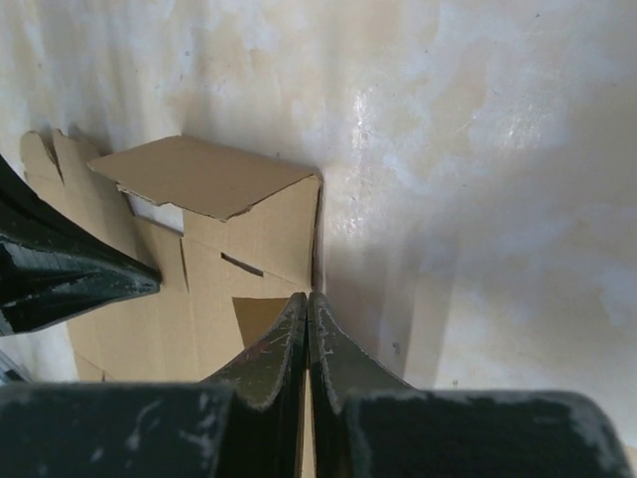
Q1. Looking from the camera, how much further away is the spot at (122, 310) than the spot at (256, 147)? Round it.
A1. About 0.13 metres further away.

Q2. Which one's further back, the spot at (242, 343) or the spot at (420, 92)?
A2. The spot at (242, 343), by depth.

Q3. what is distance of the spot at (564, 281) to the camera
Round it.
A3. 0.13 metres from the camera.

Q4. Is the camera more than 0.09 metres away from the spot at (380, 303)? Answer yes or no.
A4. Yes

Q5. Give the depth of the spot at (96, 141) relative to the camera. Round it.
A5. Approximately 0.27 metres.

